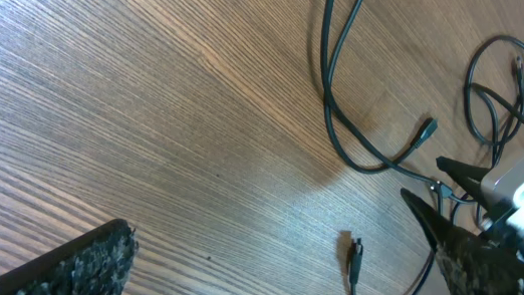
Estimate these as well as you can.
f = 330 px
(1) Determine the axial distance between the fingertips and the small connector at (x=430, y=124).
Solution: 26.2 centimetres
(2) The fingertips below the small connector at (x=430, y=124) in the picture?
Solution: yes
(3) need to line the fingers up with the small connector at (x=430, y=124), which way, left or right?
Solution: right
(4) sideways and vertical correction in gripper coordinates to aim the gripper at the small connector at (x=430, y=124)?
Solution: right by 15.8 centimetres; down by 9.2 centimetres
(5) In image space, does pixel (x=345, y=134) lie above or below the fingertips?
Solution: above
